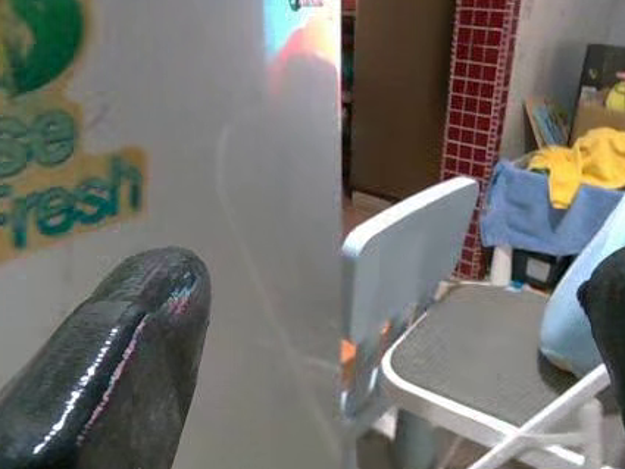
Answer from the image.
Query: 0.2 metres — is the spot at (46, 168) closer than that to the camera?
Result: No
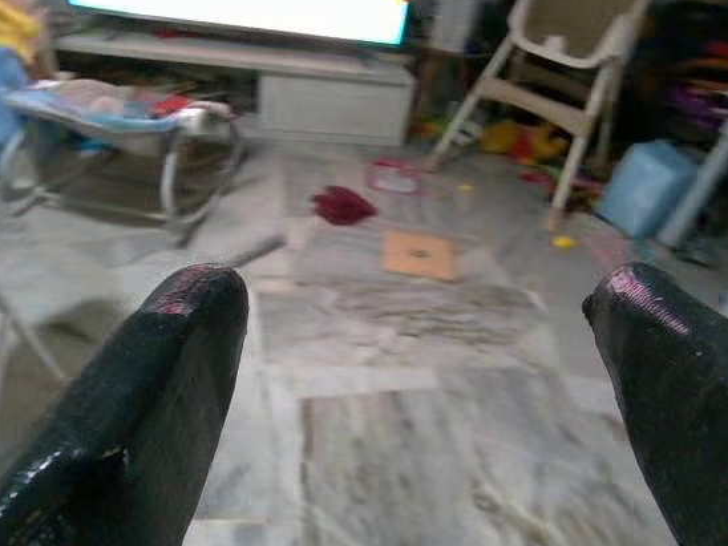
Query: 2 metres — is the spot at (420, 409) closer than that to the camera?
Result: Yes
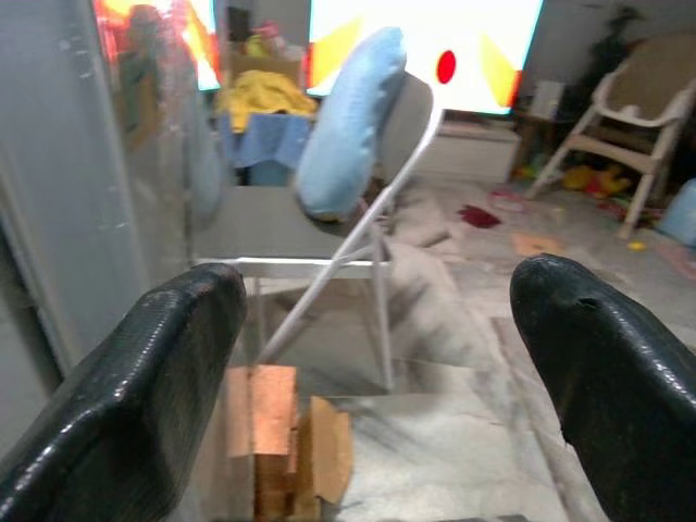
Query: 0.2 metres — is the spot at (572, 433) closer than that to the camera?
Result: Yes
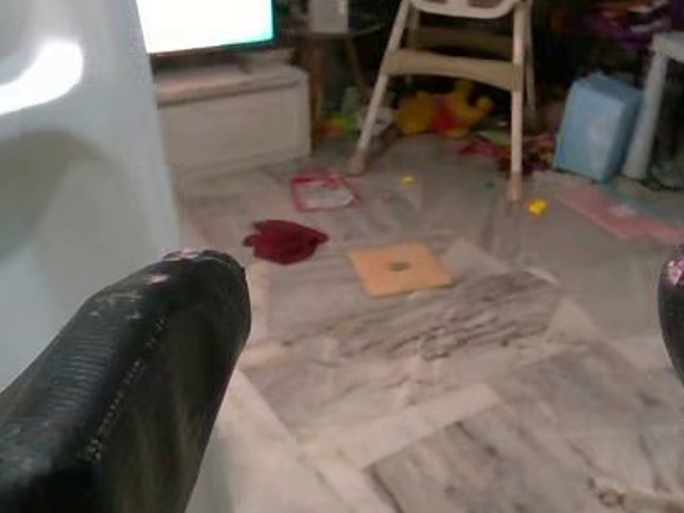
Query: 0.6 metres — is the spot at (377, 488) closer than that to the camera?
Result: No
